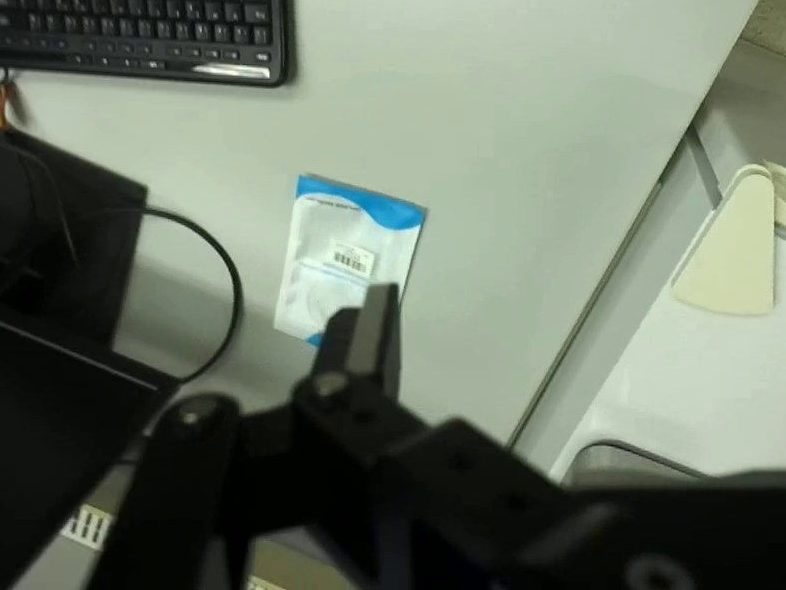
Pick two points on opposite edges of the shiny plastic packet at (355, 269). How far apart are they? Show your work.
True size ≈ 13.6 cm
Endpoints: (285, 251), (405, 283)
Apparent size = √((405 − 285)² + (283 − 251)²) = 124 px
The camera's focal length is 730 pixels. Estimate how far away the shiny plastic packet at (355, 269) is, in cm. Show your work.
Distance from the camera = focal length × true size / apparent size = 730 × 13.6 / 124 = 80.1 cm
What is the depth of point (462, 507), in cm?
8.4
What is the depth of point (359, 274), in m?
0.795
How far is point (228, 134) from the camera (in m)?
0.759
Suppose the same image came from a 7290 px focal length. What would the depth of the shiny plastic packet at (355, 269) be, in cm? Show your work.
Distance from the camera = focal length × true size / apparent size = 7290 × 13.6 / 124 = 799.5 cm
